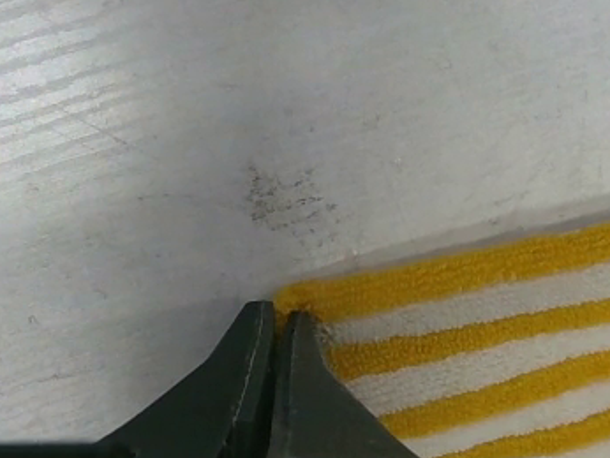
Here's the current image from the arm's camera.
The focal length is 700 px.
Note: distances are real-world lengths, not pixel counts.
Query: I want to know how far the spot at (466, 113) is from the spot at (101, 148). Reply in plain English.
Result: Taking depth into account, the spot at (466, 113) and the spot at (101, 148) are 0.076m apart.
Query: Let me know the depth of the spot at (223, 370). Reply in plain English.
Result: Along the camera's viewing axis, the spot at (223, 370) is 0.104m out.
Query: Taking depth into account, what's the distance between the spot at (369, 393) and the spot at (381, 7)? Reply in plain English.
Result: Measured in 3D, the distance from the spot at (369, 393) to the spot at (381, 7) is 0.084m.
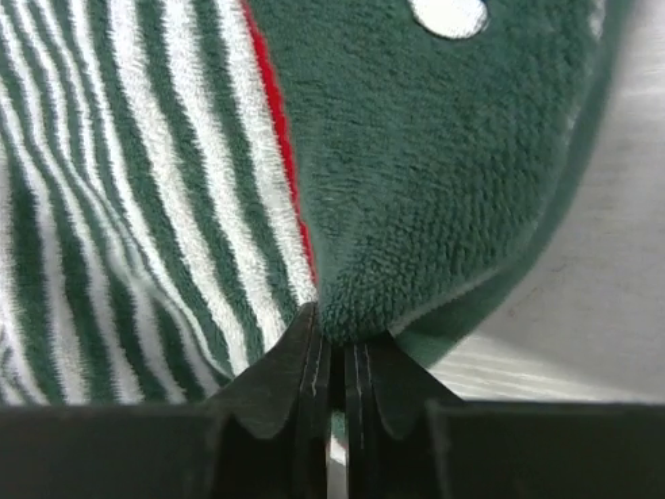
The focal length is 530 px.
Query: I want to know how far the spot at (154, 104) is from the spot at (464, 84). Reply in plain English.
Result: Taking depth into account, the spot at (154, 104) and the spot at (464, 84) are 0.093m apart.
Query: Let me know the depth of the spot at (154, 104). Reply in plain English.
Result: Along the camera's viewing axis, the spot at (154, 104) is 0.157m out.
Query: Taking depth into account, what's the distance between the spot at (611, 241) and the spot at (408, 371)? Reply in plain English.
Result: Measured in 3D, the distance from the spot at (611, 241) to the spot at (408, 371) is 0.056m.
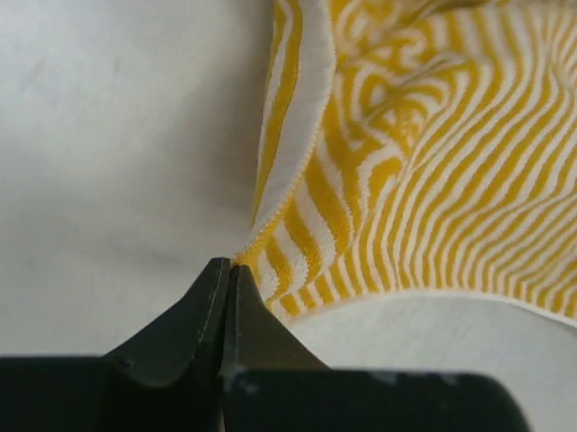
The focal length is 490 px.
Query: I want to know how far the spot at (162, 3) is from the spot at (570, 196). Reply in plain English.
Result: Taking depth into account, the spot at (162, 3) and the spot at (570, 196) are 0.296m apart.
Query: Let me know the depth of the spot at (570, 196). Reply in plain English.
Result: Along the camera's viewing axis, the spot at (570, 196) is 0.351m out.
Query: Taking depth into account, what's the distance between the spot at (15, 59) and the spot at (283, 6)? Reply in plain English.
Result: Measured in 3D, the distance from the spot at (15, 59) to the spot at (283, 6) is 0.127m.
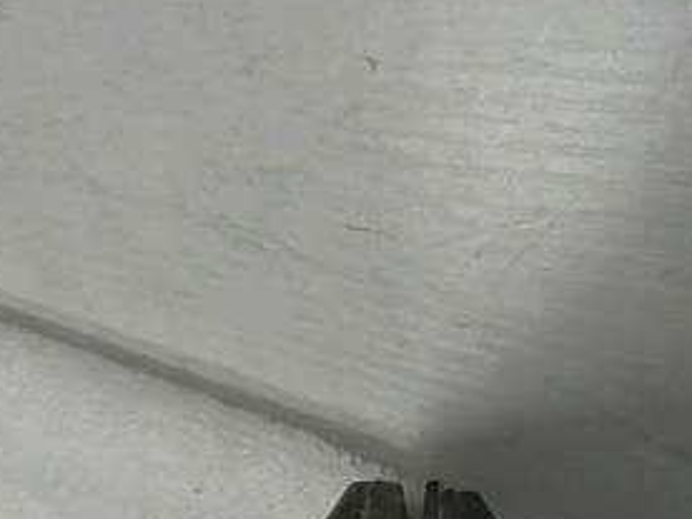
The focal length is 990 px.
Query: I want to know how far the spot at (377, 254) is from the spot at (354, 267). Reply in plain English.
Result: Taking depth into account, the spot at (377, 254) and the spot at (354, 267) are 0.005m apart.
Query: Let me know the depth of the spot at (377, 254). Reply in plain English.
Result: Along the camera's viewing axis, the spot at (377, 254) is 0.137m out.
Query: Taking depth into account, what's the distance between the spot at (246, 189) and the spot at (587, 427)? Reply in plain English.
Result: Measured in 3D, the distance from the spot at (246, 189) to the spot at (587, 427) is 0.059m.
